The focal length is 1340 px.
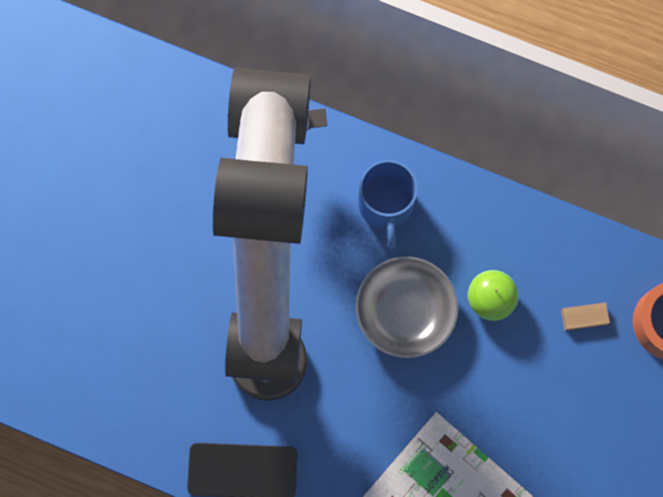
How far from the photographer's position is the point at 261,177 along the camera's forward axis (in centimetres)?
130.0

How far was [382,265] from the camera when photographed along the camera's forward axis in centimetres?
177.5

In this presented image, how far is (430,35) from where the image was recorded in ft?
5.849

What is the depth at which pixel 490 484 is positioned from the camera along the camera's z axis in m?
1.745

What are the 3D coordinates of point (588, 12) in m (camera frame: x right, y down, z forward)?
(0.494, -0.454, 2.574)

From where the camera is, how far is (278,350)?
1597mm

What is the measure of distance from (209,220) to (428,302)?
31.8 centimetres

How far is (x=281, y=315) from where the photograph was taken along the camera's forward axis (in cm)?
151.6

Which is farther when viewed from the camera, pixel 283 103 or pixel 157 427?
pixel 157 427

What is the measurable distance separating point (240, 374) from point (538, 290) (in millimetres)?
440

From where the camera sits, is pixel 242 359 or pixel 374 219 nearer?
pixel 242 359

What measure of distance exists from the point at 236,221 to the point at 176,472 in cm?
56.5

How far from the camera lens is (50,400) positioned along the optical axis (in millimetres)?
1772

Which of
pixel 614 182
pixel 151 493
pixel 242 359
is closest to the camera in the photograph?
pixel 242 359

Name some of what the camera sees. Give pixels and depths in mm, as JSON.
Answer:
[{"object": "phone", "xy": [242, 470], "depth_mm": 1747}, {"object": "mug", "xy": [387, 196], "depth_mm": 1829}]

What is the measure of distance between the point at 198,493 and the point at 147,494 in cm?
66.7

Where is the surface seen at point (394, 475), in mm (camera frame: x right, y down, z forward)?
(82, 295, 1746)

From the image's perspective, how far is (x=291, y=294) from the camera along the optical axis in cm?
180.4
